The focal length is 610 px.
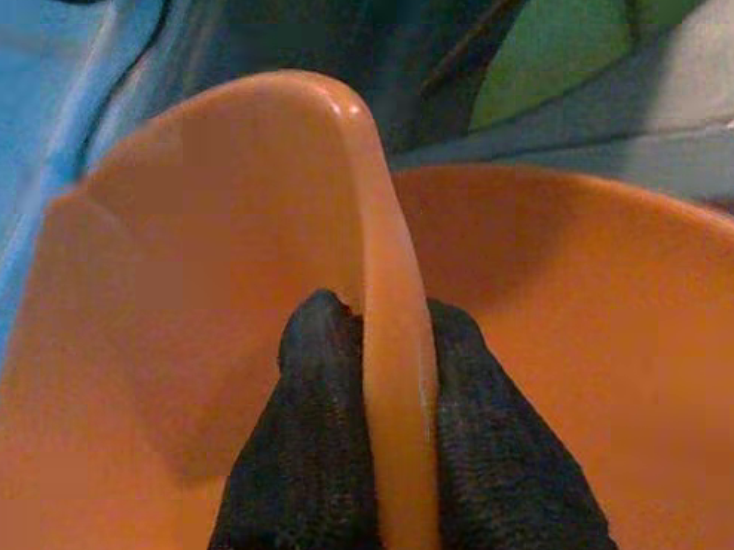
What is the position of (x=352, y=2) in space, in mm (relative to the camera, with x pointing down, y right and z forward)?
(-211, -12, 474)

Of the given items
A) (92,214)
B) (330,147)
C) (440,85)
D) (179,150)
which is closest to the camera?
(330,147)

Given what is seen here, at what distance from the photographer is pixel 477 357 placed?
7.3cm

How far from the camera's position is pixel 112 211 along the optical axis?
0.561 ft

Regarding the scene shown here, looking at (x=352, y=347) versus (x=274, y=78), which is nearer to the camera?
(x=352, y=347)

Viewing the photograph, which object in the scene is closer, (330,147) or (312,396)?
(312,396)

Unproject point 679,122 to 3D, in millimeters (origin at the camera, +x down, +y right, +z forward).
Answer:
(-36, 74, 149)

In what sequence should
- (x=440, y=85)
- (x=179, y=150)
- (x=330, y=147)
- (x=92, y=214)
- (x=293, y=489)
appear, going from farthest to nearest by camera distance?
(x=440, y=85)
(x=92, y=214)
(x=179, y=150)
(x=330, y=147)
(x=293, y=489)

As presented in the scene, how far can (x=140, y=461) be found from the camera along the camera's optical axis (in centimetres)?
20.0

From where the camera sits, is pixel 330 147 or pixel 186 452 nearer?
pixel 330 147

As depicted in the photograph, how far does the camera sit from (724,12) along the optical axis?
0.149 metres

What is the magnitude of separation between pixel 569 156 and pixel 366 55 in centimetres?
35.3

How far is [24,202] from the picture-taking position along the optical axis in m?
0.411

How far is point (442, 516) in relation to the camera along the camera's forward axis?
0.208 ft

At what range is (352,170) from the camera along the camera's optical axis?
0.281 ft

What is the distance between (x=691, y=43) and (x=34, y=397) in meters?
0.218

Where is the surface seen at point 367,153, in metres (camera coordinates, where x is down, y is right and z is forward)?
(-0.017, 0.000, 0.086)

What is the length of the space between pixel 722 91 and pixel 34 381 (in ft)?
0.702

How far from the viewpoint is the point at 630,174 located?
152mm

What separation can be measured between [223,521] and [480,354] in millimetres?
35

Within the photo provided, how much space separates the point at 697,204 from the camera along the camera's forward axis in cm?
13.7

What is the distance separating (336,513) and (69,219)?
151 mm
